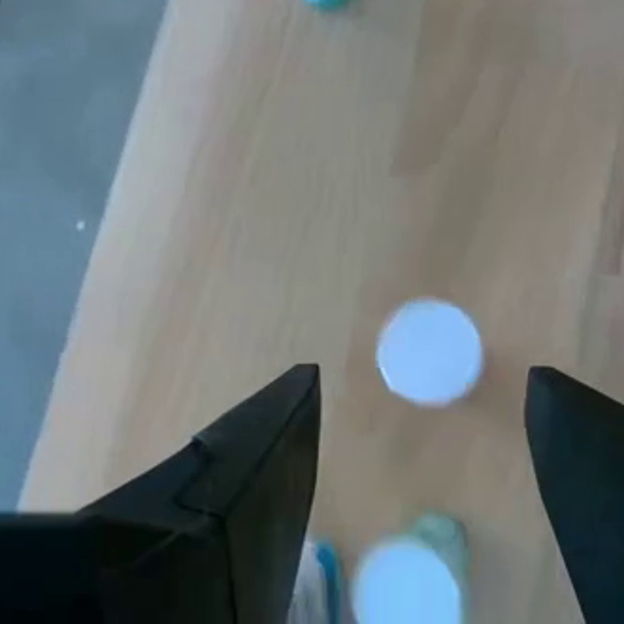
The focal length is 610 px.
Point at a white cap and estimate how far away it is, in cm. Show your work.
Pixel: (432, 351)
Endpoints: (429, 300), (429, 406)
Size in the image = 406 - 300 = 106 px
Physical size: about 2.7 cm
Depth = focal length * physical size / size in the image = 610 * 2.7 / 106 = 15.5 cm
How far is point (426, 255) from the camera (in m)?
0.224
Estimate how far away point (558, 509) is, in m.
0.091
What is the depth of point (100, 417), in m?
0.240
